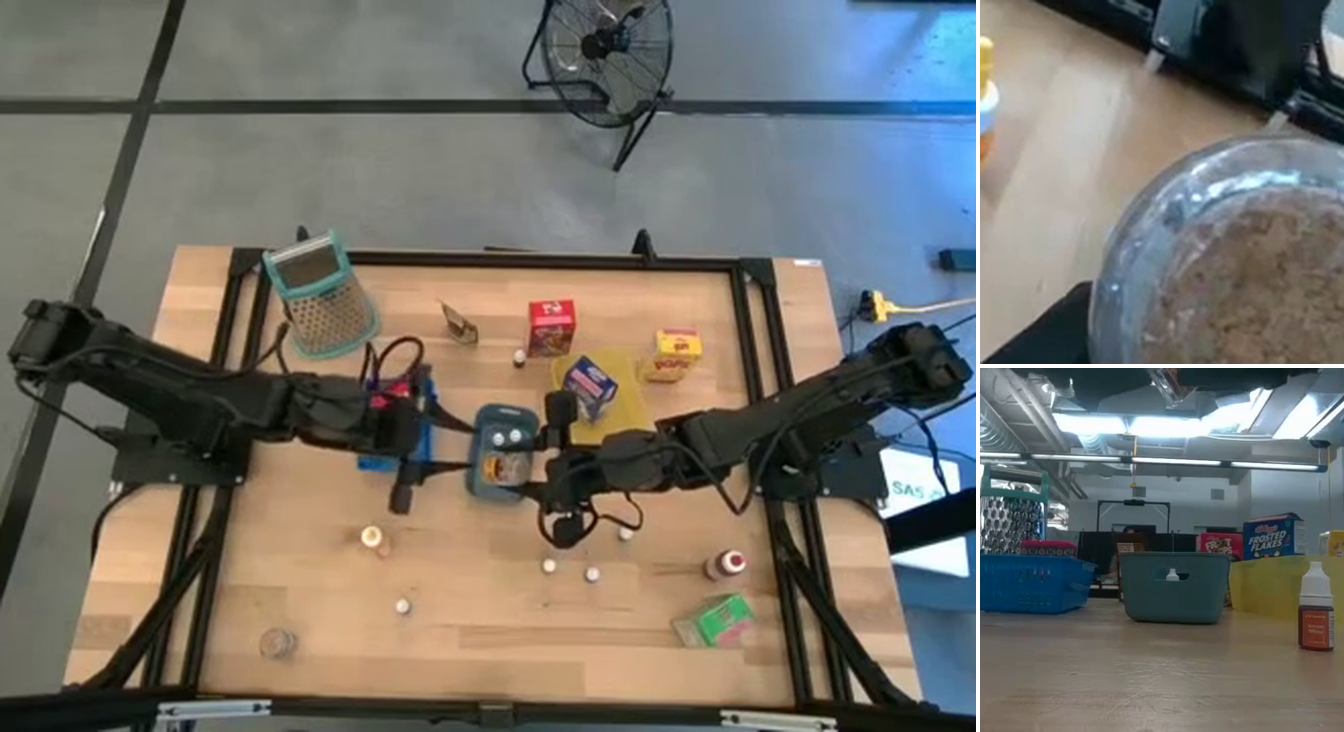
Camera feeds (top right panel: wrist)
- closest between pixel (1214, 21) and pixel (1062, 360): Pixel (1062, 360)
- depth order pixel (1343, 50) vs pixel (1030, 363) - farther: Pixel (1343, 50)
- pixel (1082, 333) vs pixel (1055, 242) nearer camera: Pixel (1082, 333)
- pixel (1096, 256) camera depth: 40.3 cm
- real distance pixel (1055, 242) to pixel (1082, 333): 31.6 cm
